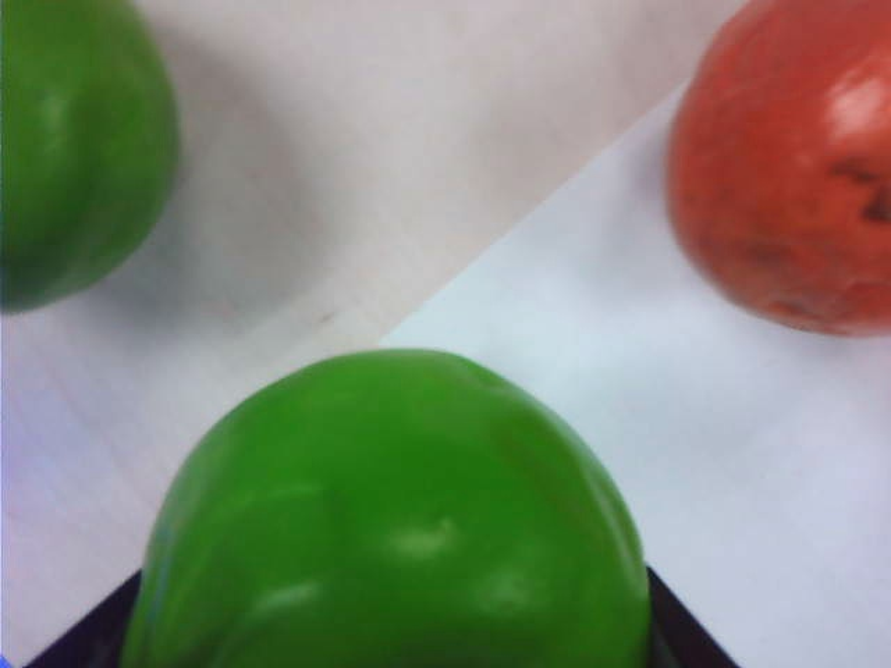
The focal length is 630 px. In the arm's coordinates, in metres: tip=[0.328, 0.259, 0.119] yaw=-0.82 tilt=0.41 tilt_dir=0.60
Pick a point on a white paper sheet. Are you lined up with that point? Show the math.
White paper sheet: at (738, 427)
Going straight down, the gripper lands at: (406, 419)
Gap right in the picture ~ 0.096 m
Gap up in the picture ~ -0.001 m
Picture right, in the arm's axes = (cos(yaw), sin(yaw)) = (cos(-0.82), sin(-0.82)) = (0.682, -0.731)
Picture up, in the arm's axes = (-sin(yaw), cos(yaw)) = (0.731, 0.682)
Move = gap right * picture right + gap up * picture up = 0.096 * (0.682, -0.731) + (-0.001) * (0.731, 0.682) = (0.065, -0.071) m
New position = tip + move = (0.328, 0.259) + (0.065, -0.071) = (0.393, 0.188) m
Length of the move = sqrt(0.065**2 + (-0.071)**2) = 0.096 m
Lined up (within 0.02 m)? 0.096 >= 0.02, so no
